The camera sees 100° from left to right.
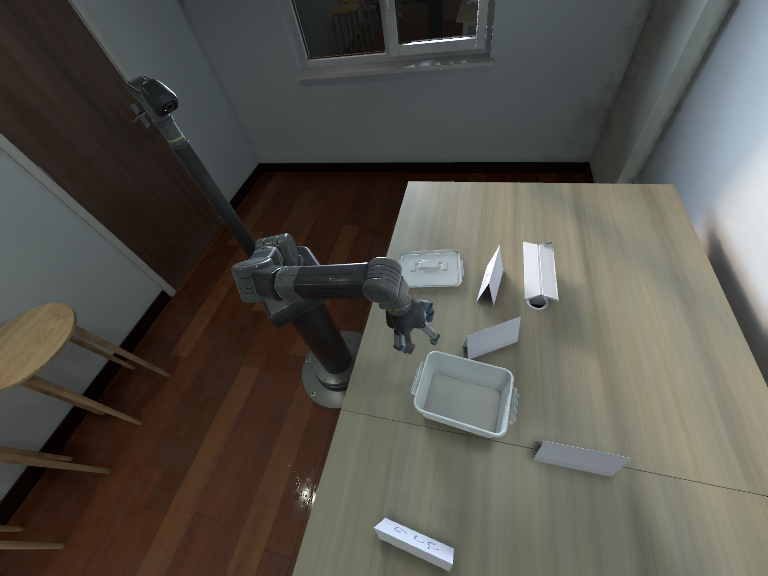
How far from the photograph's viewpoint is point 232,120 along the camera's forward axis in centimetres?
294.4

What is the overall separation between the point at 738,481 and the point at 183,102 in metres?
3.474

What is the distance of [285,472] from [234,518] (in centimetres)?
29.1

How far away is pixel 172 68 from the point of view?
233.7 centimetres

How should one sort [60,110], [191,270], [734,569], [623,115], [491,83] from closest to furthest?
1. [734,569]
2. [60,110]
3. [623,115]
4. [491,83]
5. [191,270]

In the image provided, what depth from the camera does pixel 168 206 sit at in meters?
2.412

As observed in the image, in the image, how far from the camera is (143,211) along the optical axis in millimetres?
2233

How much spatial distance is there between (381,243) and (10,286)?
6.879 ft

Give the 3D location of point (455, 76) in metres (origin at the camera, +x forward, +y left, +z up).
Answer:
(2.319, -0.517, 1.529)

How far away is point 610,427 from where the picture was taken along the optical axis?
88.9cm

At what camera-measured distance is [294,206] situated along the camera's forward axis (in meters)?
2.973

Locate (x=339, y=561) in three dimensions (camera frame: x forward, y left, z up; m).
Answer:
(0.801, 0.111, -0.683)

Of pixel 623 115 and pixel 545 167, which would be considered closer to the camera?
pixel 623 115

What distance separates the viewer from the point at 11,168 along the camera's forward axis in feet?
5.186

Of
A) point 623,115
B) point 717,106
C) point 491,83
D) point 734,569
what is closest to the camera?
point 734,569

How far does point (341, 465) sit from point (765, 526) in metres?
1.010

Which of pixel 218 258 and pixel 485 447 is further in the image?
pixel 218 258

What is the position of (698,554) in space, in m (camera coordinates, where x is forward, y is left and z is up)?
(0.717, -0.703, -0.596)

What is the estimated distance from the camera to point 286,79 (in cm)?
260.5

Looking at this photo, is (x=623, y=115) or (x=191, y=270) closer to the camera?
(x=623, y=115)

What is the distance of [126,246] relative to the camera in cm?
214.3

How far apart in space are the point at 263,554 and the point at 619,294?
1.832 metres

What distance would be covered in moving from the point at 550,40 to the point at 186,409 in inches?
126.49
